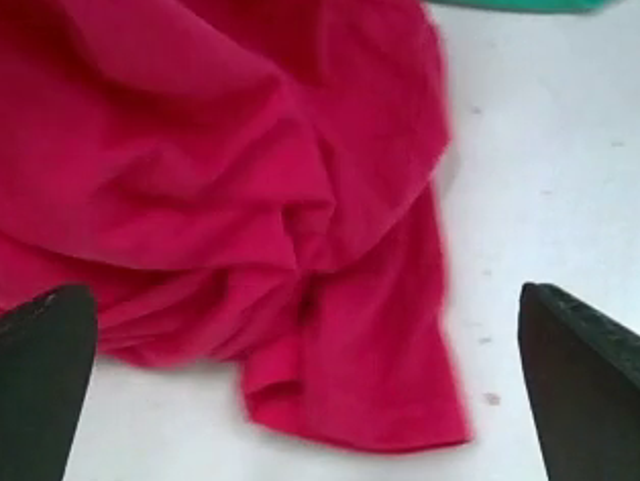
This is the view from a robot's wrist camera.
**Tell me the depth offset from pixel (166, 25) to pixel (160, 318).**
Along the optical axis, pixel (160, 318) is offset behind pixel (166, 25) by 8.3 cm.

**Q: distance between pixel (516, 184) and pixel (160, 318)?**
The estimated distance from pixel (160, 318) to pixel (516, 184) is 16.6 cm.

**Would you say pixel (565, 68) lies more than 20 cm from where the camera is? Yes or no?**
Yes

**Tell me how far it is between pixel (166, 25) and pixel (365, 329).**
Pixel (365, 329) lies at a distance from pixel (166, 25) of about 15.0 cm.

**Between pixel (565, 68) and pixel (388, 392), how far is it?**
Pixel (388, 392) and pixel (565, 68) sit about 16.6 cm from each other.

**Along the viewing direction, how far away is pixel (516, 184)?**
Along the camera's viewing axis, pixel (516, 184) is 35.3 cm out.

**Report the depth value at pixel (388, 392).**
Pixel (388, 392) sits 33.4 cm from the camera.

